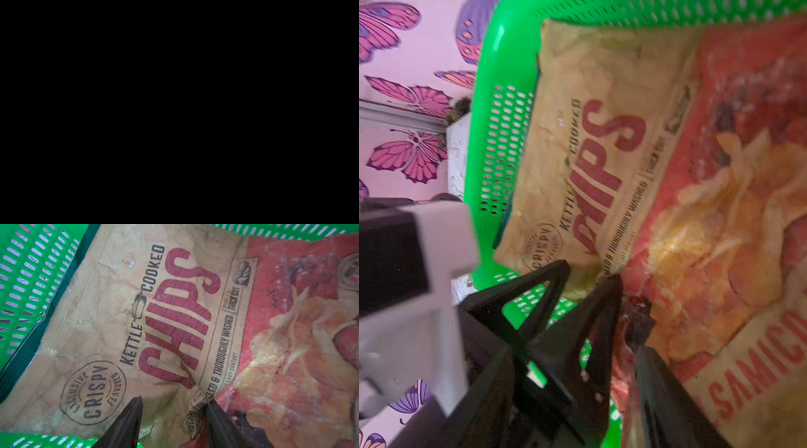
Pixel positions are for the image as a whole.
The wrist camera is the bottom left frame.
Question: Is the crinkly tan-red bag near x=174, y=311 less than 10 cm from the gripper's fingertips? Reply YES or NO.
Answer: YES

